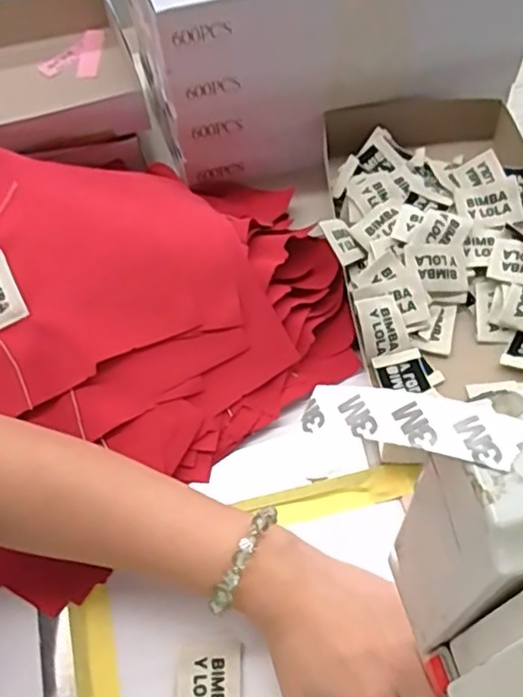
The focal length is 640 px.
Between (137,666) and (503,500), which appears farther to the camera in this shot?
(137,666)

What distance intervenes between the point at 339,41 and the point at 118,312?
273mm

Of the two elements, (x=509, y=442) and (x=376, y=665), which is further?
(x=376, y=665)

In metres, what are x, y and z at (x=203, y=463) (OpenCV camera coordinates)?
(-0.037, 0.077, 0.415)

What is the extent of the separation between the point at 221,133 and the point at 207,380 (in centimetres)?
23.4

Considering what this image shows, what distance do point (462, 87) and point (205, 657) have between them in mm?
507

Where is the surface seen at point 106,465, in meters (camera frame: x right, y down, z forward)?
(-0.082, 0.064, 0.342)

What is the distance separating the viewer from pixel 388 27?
0.513m

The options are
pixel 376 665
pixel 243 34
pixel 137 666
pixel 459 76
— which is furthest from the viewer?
pixel 459 76

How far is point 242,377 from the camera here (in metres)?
0.430

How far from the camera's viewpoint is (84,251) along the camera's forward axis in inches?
17.07

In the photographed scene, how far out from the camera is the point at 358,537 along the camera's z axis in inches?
15.26

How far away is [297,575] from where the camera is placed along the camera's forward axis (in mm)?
320

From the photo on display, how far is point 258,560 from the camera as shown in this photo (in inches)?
12.71

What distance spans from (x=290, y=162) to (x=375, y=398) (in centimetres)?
46.2

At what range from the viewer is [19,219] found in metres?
0.439

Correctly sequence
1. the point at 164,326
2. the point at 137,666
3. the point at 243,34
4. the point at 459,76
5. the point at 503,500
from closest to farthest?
1. the point at 503,500
2. the point at 137,666
3. the point at 164,326
4. the point at 243,34
5. the point at 459,76

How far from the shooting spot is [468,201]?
0.507 meters

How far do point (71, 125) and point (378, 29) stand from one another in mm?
253

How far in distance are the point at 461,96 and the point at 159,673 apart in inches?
20.61

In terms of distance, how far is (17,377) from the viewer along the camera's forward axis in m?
0.407

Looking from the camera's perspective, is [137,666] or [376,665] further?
[137,666]

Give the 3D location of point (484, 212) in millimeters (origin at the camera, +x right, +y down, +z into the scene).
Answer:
(176, -103, 505)
